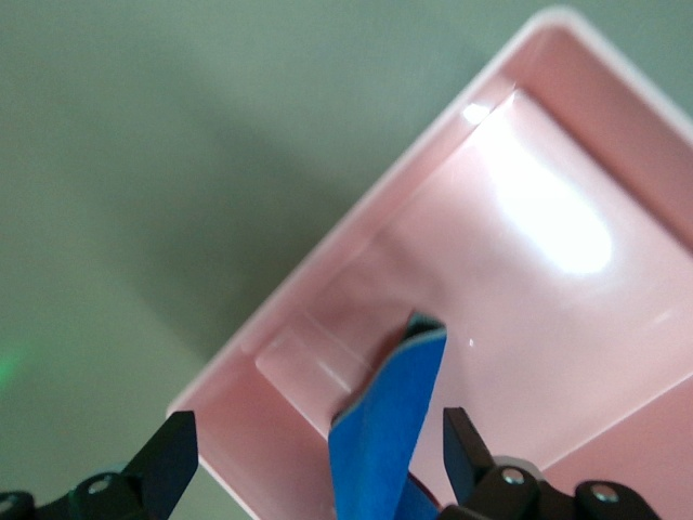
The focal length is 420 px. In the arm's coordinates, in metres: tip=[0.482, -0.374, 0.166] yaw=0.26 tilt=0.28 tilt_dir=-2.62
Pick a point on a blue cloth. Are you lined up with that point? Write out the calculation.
Blue cloth: at (371, 441)
Spot straight below the gripper: (391, 298)
Error right in the picture ~ 0.001 m
Error up in the picture ~ -0.072 m
Picture right, in the arm's axes = (cos(yaw), sin(yaw)) = (cos(0.26), sin(0.26)) = (0.966, 0.257)
Picture up, in the arm's axes = (-sin(yaw), cos(yaw)) = (-0.257, 0.966)
Move = error right * picture right + error up * picture up = 0.001 * (0.966, 0.257) + (-0.072) * (-0.257, 0.966) = (0.019, -0.069) m
Goal = tip + move = (0.482, -0.374) + (0.019, -0.069) = (0.501, -0.443) m
Length of the move = sqrt(0.019**2 + (-0.069)**2) = 0.072 m
Lined up (within 0.02 m)? 0.072 >= 0.02, so no
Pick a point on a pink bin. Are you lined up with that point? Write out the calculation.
Pink bin: at (531, 224)
Spot straight below the gripper: (391, 298)
Error right in the picture ~ 0.097 m
Error up in the picture ~ 0.059 m
Picture right, in the arm's axes = (cos(yaw), sin(yaw)) = (cos(0.26), sin(0.26)) = (0.966, 0.257)
Picture up, in the arm's axes = (-sin(yaw), cos(yaw)) = (-0.257, 0.966)
Move = error right * picture right + error up * picture up = 0.097 * (0.966, 0.257) + 0.059 * (-0.257, 0.966) = (0.079, 0.082) m
Goal = tip + move = (0.482, -0.374) + (0.079, 0.082) = (0.561, -0.292) m
Length of the move = sqrt(0.079**2 + 0.082**2) = 0.114 m
Lined up (within 0.02 m)? 0.114 >= 0.02, so no
